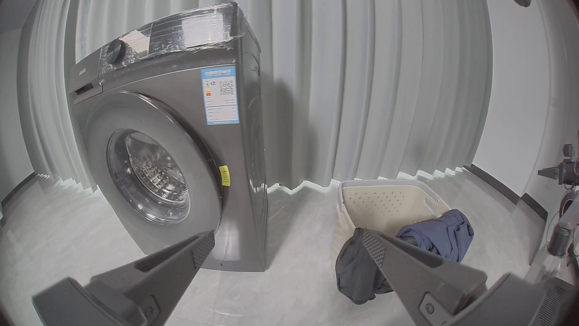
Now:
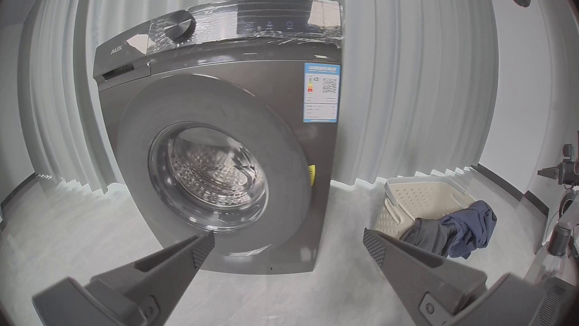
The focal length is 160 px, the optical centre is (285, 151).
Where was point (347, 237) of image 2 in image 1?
[309, 240]
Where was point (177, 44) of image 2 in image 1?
[114, 67]
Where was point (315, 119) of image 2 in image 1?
[217, 121]
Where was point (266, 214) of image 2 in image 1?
[191, 210]
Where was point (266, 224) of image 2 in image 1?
[195, 219]
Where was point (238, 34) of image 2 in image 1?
[149, 54]
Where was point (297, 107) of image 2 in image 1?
[200, 111]
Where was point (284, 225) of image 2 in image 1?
[207, 221]
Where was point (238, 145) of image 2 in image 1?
[163, 147]
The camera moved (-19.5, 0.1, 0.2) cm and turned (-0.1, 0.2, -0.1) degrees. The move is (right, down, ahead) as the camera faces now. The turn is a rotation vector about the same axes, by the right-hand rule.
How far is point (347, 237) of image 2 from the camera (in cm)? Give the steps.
In image 1: (309, 240)
Lens distortion: too large to triangulate
Estimated depth ≈ 71.1 cm
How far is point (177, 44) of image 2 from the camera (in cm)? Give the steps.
In image 1: (114, 67)
Lens distortion: too large to triangulate
Estimated depth ≈ 22.3 cm
